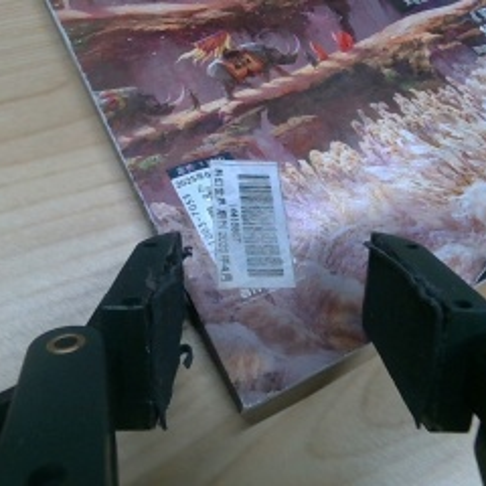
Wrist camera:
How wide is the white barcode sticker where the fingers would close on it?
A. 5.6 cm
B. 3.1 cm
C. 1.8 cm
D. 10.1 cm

C. 1.8 cm

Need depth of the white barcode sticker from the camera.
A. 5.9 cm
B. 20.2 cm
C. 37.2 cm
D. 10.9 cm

D. 10.9 cm

